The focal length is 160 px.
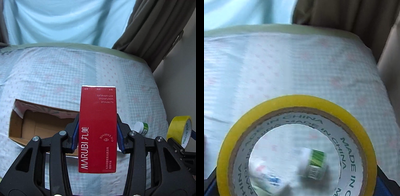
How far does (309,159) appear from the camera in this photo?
0.322 metres

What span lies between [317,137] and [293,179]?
0.125 metres

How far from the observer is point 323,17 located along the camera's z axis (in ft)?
2.276

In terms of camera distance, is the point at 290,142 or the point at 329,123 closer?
the point at 329,123

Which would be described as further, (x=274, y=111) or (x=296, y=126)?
(x=296, y=126)

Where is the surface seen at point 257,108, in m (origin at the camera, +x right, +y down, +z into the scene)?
(-0.026, 0.006, 0.091)

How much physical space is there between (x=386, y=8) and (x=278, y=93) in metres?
0.619

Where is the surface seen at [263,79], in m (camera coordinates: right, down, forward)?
(-0.122, -0.062, 0.510)

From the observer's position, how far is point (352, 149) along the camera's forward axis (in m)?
0.100

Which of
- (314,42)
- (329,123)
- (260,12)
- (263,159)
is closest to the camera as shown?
(329,123)

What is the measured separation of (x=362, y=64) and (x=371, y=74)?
5.4 cm

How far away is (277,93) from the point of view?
483mm

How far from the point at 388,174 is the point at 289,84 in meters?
0.402

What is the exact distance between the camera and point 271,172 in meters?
0.321

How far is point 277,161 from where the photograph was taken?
0.374 meters

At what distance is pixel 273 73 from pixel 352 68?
28.4 centimetres

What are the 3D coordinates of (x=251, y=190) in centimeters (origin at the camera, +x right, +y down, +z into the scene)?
(-3.6, 6.6, 9.7)

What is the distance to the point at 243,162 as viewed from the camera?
9.4 centimetres

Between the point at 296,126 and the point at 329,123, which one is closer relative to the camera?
the point at 329,123

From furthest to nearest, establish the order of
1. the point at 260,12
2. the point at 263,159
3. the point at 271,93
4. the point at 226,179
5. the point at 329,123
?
the point at 260,12, the point at 271,93, the point at 263,159, the point at 329,123, the point at 226,179

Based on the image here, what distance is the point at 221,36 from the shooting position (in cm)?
63.1

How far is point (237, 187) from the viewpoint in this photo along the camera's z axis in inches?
3.26

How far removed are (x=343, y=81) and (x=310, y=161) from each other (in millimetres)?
306
